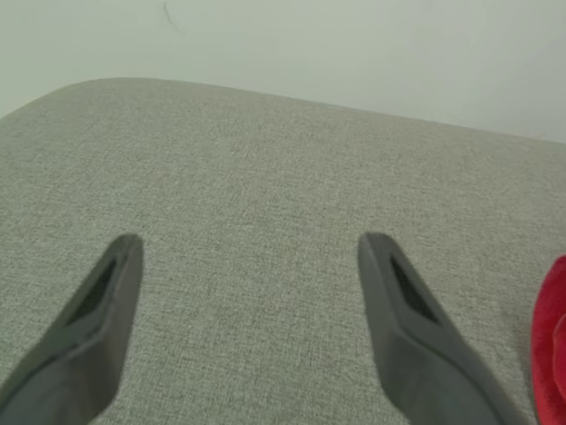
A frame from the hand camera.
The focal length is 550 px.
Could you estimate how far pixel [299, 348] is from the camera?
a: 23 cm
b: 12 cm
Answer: a: 23 cm
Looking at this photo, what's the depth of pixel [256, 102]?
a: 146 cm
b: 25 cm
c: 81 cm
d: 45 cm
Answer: d: 45 cm
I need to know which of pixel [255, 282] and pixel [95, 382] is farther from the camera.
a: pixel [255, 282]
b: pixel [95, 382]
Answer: a: pixel [255, 282]
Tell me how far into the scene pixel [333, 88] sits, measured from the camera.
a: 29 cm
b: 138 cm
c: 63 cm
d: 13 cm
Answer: c: 63 cm
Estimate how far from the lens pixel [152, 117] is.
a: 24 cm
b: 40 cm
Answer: b: 40 cm
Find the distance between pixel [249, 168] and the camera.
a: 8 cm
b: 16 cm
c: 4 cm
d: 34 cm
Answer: d: 34 cm
